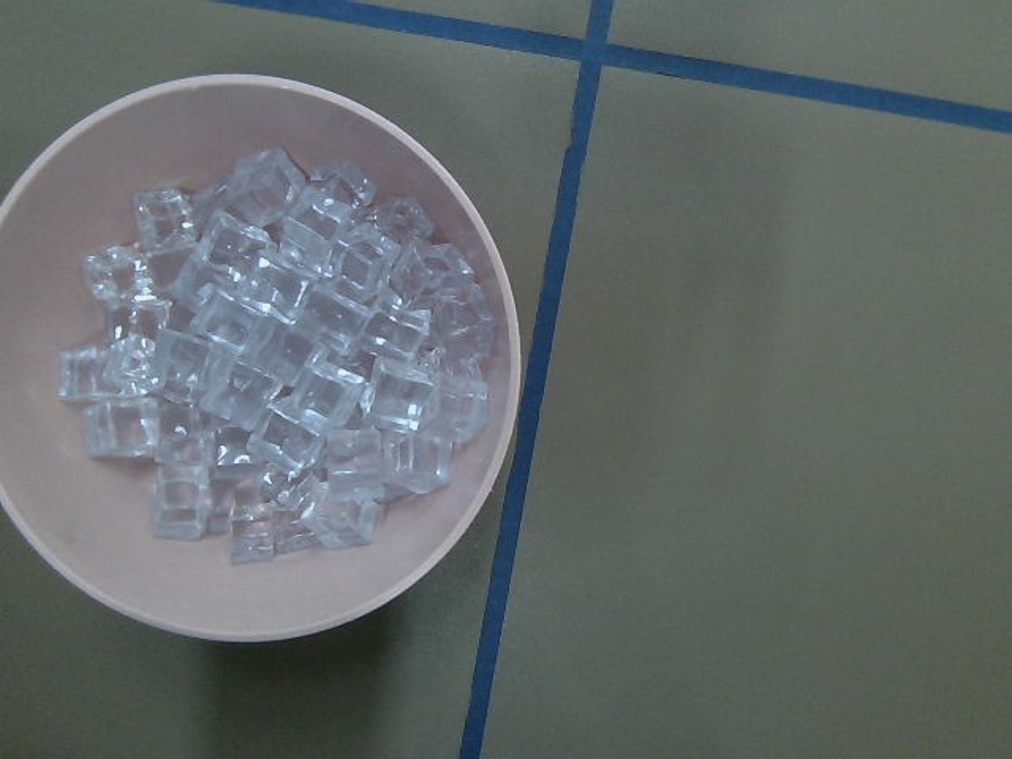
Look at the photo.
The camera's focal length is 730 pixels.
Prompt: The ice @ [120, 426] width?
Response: 3.0 cm

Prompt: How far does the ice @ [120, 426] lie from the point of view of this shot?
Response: 30.6 cm

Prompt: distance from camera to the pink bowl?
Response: 27.7 cm

